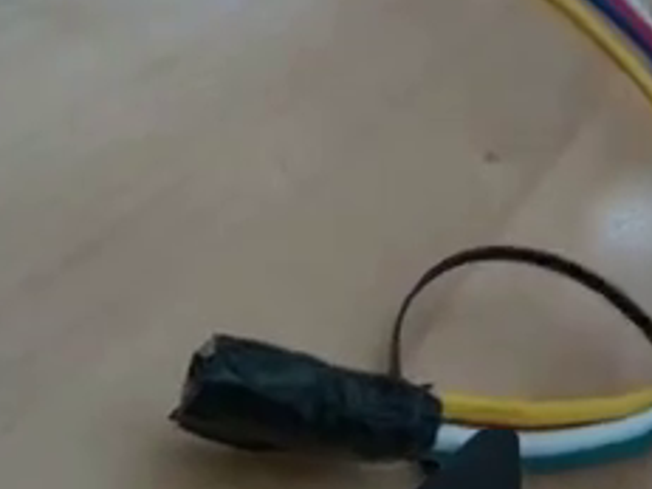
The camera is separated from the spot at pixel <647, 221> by 26.1 cm.
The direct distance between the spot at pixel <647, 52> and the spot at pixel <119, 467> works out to 28.0 cm.
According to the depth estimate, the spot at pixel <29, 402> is 15.2 cm from the camera.
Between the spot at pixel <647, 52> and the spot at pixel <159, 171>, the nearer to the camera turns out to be the spot at pixel <159, 171>.
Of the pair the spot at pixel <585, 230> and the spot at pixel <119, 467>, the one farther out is the spot at pixel <585, 230>.
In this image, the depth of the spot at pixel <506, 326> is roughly 20.0 cm.
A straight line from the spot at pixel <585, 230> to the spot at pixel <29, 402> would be 15.1 cm long.
